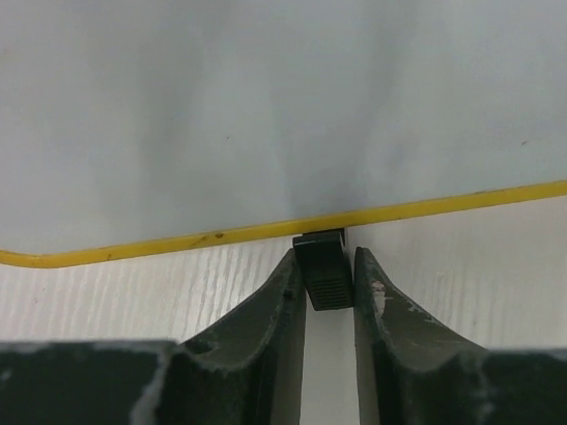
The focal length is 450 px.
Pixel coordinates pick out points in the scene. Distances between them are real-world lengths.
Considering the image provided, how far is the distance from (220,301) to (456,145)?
9.9 centimetres

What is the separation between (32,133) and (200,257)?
73 millimetres

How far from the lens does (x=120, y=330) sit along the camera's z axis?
165 mm

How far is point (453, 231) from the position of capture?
0.150m

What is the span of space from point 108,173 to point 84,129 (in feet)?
0.057

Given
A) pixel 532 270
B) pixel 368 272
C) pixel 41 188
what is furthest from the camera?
pixel 41 188

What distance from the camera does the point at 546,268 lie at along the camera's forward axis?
14.4cm

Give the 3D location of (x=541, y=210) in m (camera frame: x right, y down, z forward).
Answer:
(0.089, 0.000, 0.146)

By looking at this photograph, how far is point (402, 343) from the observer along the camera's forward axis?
0.074 metres

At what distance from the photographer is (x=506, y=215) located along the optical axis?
5.81 inches

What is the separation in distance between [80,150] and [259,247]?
7.2 centimetres

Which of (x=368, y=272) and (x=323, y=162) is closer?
(x=368, y=272)

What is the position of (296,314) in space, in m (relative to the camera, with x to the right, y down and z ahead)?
(0.003, 0.021, 0.092)

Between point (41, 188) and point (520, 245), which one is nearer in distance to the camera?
point (520, 245)

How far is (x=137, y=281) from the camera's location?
0.543 feet

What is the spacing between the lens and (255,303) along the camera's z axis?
9.9 centimetres

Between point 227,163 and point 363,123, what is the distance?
5.0cm

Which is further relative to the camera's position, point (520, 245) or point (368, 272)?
point (520, 245)

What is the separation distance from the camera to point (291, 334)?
0.082 metres

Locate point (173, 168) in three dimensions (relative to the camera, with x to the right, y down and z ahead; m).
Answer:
(-0.039, -0.016, 0.165)

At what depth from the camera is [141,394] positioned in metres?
0.034

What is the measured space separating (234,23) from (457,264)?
0.111 meters

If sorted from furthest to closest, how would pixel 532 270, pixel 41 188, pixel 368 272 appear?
pixel 41 188
pixel 532 270
pixel 368 272
